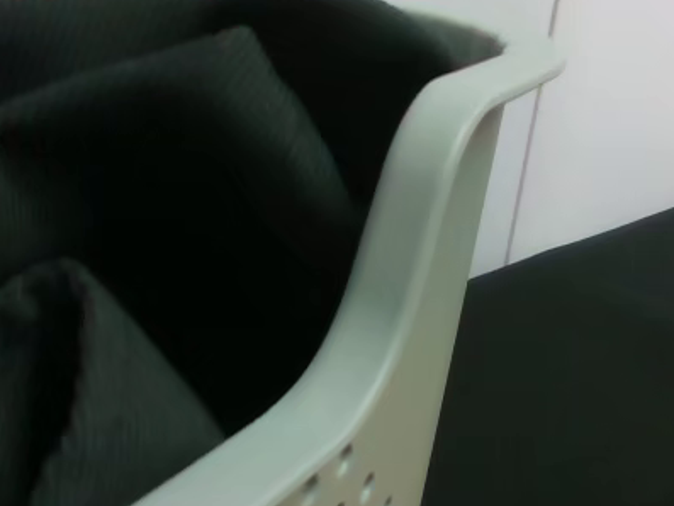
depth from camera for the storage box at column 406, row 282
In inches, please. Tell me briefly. In camera coordinates, the storage box at column 406, row 282 has a depth of 5.3 inches.
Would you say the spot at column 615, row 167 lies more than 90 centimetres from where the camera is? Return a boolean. False
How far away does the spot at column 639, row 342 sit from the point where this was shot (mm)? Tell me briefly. The range from the camera to the spot at column 639, row 342 is 566 millimetres.
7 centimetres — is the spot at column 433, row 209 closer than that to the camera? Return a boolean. False
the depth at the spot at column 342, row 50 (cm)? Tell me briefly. The distance from the camera to the spot at column 342, row 50 is 16.1 centimetres.
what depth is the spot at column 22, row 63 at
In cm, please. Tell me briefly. The estimated depth of the spot at column 22, row 63 from the camera is 15.2 centimetres.
